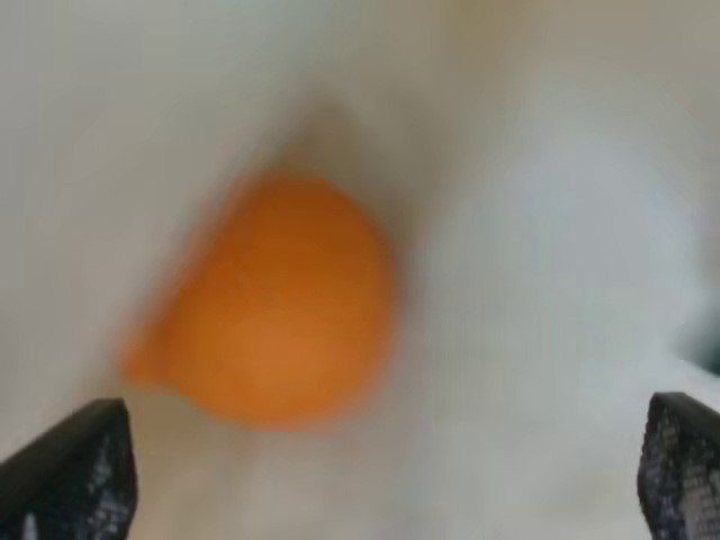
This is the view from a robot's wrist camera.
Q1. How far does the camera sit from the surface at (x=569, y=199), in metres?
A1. That's 0.213 m.

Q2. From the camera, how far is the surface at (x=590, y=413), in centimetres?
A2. Depth: 20.3 cm.

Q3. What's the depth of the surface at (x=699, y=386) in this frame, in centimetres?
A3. 19.4 cm, roughly.

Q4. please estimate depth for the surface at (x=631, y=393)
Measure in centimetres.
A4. Roughly 20.0 cm.

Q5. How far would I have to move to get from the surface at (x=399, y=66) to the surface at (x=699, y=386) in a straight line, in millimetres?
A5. ~138 mm

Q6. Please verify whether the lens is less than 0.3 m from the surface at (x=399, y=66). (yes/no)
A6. Yes

